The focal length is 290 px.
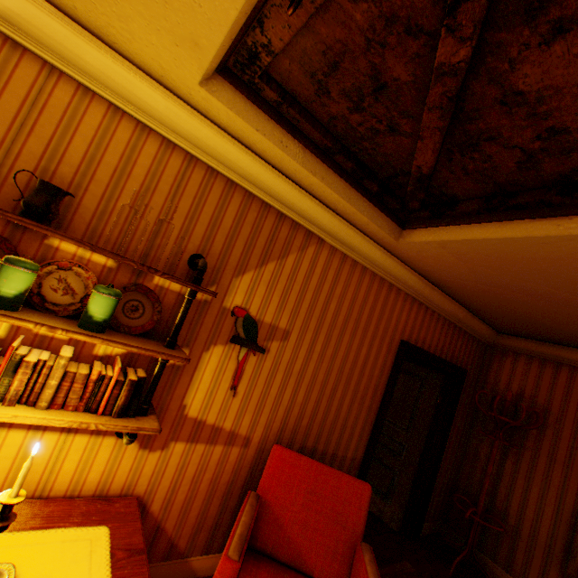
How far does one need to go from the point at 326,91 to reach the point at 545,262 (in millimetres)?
1958

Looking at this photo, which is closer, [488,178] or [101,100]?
[101,100]

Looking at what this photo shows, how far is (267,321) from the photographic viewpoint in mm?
2441

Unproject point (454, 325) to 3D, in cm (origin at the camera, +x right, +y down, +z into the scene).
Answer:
(236, 52, 412)

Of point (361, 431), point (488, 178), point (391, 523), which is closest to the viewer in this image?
point (488, 178)

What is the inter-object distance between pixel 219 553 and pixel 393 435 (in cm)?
298

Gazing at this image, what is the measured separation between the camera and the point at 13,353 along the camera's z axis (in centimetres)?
140

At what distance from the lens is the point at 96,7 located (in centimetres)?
138

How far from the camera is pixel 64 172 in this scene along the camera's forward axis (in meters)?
1.63

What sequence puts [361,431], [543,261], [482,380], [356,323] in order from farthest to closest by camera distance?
[482,380] > [361,431] > [356,323] > [543,261]

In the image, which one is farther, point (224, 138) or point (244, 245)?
point (244, 245)

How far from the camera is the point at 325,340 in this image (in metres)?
2.82

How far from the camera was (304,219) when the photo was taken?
2.49m

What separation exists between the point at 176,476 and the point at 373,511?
11.6ft

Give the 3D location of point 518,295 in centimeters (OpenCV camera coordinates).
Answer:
(230, 7, 289)

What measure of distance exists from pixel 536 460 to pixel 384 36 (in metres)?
5.16

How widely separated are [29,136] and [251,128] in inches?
47.4

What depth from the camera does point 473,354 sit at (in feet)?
14.8

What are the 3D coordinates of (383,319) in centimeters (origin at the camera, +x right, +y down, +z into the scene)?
(106, 34, 326)

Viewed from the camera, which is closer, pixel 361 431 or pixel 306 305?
pixel 306 305

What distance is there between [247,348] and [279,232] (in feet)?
3.25

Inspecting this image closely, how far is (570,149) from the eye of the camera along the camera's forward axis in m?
1.45

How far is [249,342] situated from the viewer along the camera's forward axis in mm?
2330
